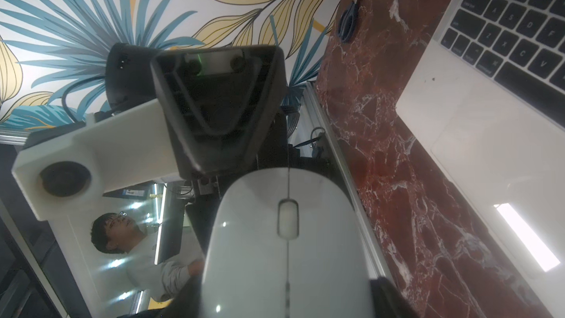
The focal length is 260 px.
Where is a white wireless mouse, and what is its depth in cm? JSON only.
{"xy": [285, 316], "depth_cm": 7.2}
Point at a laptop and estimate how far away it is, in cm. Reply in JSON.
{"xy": [533, 102], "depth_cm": 20.4}
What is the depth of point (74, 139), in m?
0.140
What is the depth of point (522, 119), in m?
0.211
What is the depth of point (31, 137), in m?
0.143
